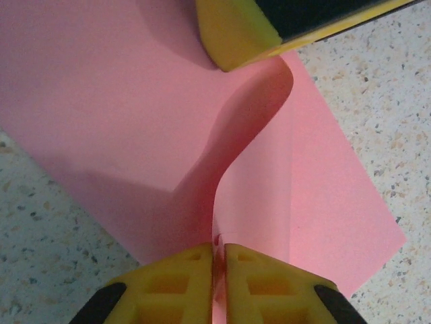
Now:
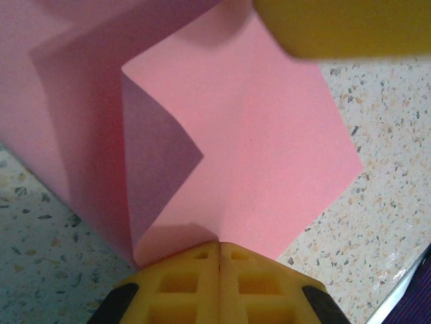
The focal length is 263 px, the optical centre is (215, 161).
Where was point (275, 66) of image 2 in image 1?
[325, 174]
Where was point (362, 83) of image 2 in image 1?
[406, 179]
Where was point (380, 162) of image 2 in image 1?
[423, 248]
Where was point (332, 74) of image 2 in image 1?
[376, 175]
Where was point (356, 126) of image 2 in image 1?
[399, 217]
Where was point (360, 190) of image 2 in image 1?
[401, 274]
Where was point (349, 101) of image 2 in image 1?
[392, 196]
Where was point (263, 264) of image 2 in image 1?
on the gripper
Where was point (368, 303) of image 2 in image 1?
out of view
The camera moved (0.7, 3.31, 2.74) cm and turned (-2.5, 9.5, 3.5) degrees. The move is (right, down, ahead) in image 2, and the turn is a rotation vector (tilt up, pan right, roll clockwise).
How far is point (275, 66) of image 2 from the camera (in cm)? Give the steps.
Same point in image 1: (325, 174)
Lens distortion: small
With the camera's turn undone = (325, 174) rotated by (2.5, -9.5, -3.5) degrees = (277, 157)
Shift in y = 157 - 66 = 91 px
Pixels from centre = 157 - 161 = -4 px
Depth = (focal length × move down - pixels from centre × move ahead) / shift = (263 × 3.31 - (-4) × 2.74) / 91 = (870.53 - (-10.96)) / 91 = 881.49 / 91 = 9.7 cm
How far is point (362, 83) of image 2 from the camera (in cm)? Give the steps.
Same point in image 1: (406, 179)
Lens distortion: small
With the camera's turn undone = (406, 179) rotated by (2.5, -9.5, -3.5) degrees = (346, 157)
Shift in y = 157 - 83 = 74 px
Pixels from centre = 157 - 161 = -4 px
Depth = (focal length × move down - pixels from centre × move ahead) / shift = (263 × 3.31 - (-4) × 2.74) / 74 = (870.53 - (-10.96)) / 74 = 881.49 / 74 = 11.9 cm
